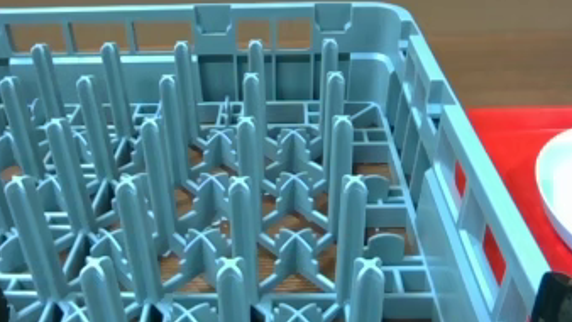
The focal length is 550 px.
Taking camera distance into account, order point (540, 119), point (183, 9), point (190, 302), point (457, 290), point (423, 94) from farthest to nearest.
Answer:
point (540, 119)
point (183, 9)
point (423, 94)
point (190, 302)
point (457, 290)

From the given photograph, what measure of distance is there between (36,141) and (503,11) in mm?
508

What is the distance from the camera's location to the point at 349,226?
0.263 m

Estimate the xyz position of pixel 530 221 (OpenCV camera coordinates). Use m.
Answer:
(0.155, 0.037, 0.358)

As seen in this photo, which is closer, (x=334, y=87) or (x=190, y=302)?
(x=190, y=302)

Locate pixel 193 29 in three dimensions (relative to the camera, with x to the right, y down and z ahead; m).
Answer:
(-0.073, -0.103, 0.422)

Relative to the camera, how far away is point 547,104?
1.597ft

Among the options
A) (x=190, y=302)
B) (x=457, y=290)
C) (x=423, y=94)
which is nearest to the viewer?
(x=457, y=290)

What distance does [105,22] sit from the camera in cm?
39.9

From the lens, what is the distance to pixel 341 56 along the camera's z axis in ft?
1.410

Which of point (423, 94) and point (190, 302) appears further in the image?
point (423, 94)

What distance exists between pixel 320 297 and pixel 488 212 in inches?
4.02

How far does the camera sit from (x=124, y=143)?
1.343 ft

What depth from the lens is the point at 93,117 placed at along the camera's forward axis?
348 millimetres

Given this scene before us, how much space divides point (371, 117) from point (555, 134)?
0.478ft

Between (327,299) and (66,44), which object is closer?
(327,299)

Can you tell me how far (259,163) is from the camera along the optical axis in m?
0.323

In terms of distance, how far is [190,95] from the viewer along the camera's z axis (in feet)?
1.340

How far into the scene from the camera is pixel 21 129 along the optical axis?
0.342 m

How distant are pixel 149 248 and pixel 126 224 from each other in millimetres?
20

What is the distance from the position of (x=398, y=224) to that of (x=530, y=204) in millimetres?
93

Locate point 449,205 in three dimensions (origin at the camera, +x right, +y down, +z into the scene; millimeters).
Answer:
(81, 22, 279)

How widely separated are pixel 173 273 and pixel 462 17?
45.8 cm
